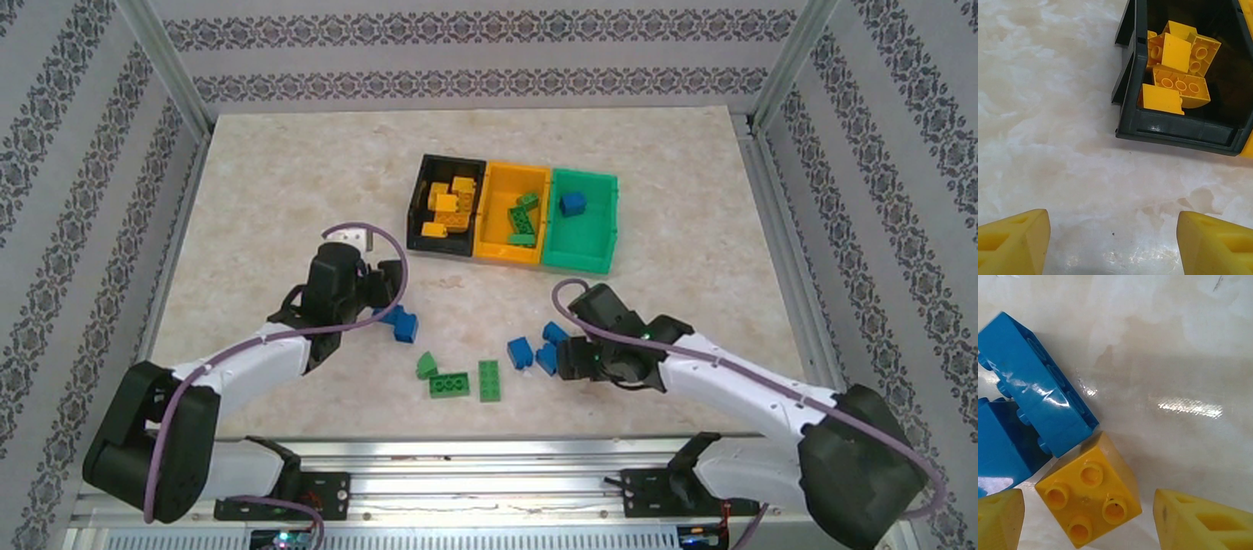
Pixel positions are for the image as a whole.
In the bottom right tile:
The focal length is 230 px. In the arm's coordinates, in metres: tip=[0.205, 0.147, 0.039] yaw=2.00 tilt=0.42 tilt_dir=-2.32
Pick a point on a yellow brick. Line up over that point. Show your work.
Yellow brick: pixel (1088, 499)
Where the gripper would land: (1089, 500)
Gap right in the picture ≈ 0.001 m
Gap up in the picture ≈ 0.004 m
Picture right, in the arm's axes = (cos(yaw), sin(yaw)) = (cos(2.00), sin(2.00)) = (-0.416, 0.909)
Picture up, in the arm's axes = (-sin(yaw), cos(yaw)) = (-0.909, -0.416)
Move = gap right × picture right + gap up × picture up = 0.001 × (-0.416, 0.909) + 0.004 × (-0.909, -0.416) = (-0.004, -0.001) m
Target = tip + move = (0.205, 0.147) + (-0.004, -0.001) = (0.201, 0.146) m
Length of the move = √((-0.004)² + (-0.001)²) = 0.004 m
Lined up to begin with (within 0.02 m)? 0.004 < 0.02, so yes
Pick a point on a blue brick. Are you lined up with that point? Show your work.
Blue brick: pixel (1037, 397)
Where the gripper would land: (1089, 500)
Gap right in the picture ≈ -0.022 m
Gap up in the picture ≈ 0.042 m
Picture right, in the arm's axes = (cos(yaw), sin(yaw)) = (cos(2.00), sin(2.00)) = (-0.416, 0.909)
Picture up, in the arm's axes = (-sin(yaw), cos(yaw)) = (-0.909, -0.416)
Move = gap right × picture right + gap up × picture up = -0.022 × (-0.416, 0.909) + 0.042 × (-0.909, -0.416) = (-0.029, -0.037) m
Target = tip + move = (0.205, 0.147) + (-0.029, -0.037) = (0.176, 0.110) m
Length of the move = √((-0.029)² + (-0.037)²) = 0.047 m
Lined up (within 0.02 m)? 0.047 ≥ 0.02, so no
